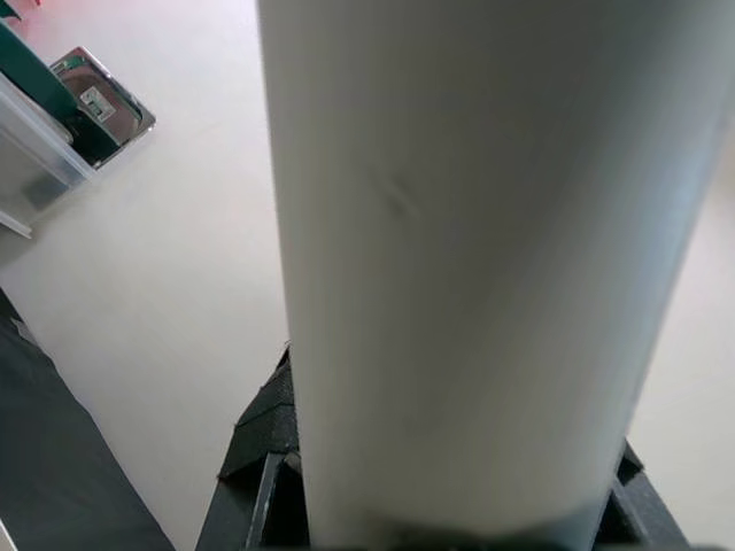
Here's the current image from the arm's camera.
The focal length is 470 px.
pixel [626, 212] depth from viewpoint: 4.6 cm
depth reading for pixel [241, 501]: 6.4 cm
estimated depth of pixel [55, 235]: 75.2 cm
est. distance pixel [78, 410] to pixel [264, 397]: 70.1 cm
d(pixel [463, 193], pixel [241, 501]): 5.0 cm
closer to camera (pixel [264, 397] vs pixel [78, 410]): pixel [264, 397]
